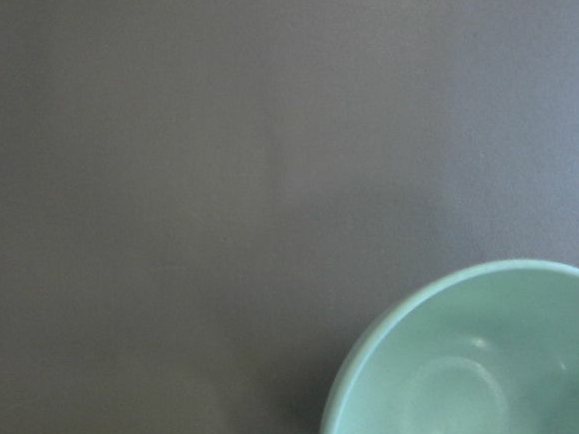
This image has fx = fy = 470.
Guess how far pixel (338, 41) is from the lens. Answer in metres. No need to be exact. About 0.21 metres.
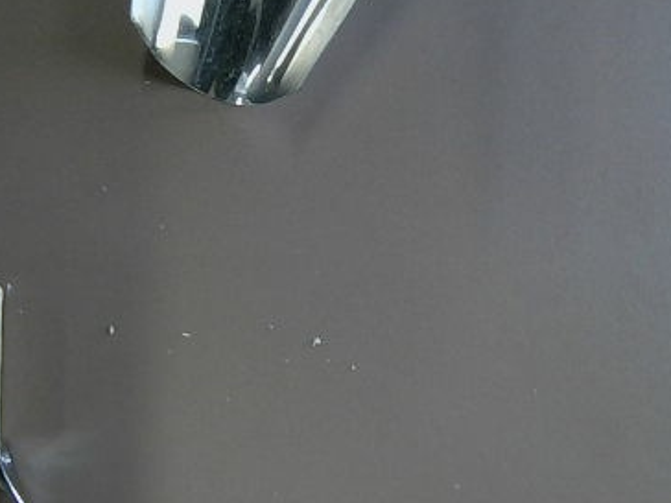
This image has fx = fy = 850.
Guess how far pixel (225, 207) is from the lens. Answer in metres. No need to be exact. About 0.33 metres.
